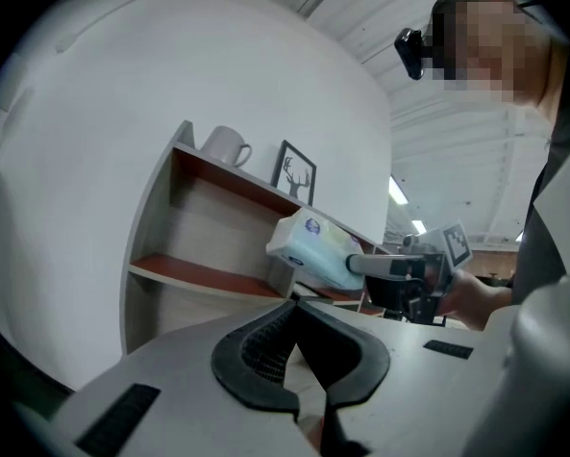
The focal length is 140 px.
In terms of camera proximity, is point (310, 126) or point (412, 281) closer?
point (412, 281)

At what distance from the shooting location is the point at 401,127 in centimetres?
127.5

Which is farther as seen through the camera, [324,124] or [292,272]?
[324,124]

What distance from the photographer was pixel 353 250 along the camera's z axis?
192mm

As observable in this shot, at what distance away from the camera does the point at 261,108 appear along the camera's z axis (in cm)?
39.5

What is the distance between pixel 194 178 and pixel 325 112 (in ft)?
1.95

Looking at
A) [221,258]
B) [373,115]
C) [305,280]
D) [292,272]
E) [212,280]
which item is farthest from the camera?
[373,115]

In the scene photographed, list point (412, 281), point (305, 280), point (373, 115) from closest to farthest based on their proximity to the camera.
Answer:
1. point (412, 281)
2. point (305, 280)
3. point (373, 115)

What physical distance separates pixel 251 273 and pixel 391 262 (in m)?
0.34

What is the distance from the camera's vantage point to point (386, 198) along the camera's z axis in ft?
2.54

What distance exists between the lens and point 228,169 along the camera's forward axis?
0.24 metres

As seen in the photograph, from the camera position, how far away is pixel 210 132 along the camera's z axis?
326mm

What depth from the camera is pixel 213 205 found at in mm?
347

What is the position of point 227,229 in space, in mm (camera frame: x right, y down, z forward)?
(-149, 2, 364)

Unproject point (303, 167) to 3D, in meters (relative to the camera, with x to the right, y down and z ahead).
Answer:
(0.058, -0.196, 0.447)

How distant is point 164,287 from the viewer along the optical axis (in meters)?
0.28

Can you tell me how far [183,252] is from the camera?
0.31 meters

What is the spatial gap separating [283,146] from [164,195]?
0.33 metres

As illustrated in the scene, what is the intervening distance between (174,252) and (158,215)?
0.10 metres

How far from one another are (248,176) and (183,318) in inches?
15.17

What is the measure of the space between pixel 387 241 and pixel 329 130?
560.1 cm

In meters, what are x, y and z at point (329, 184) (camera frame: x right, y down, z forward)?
(0.169, -0.171, 0.531)

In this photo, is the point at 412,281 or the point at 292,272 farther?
the point at 292,272
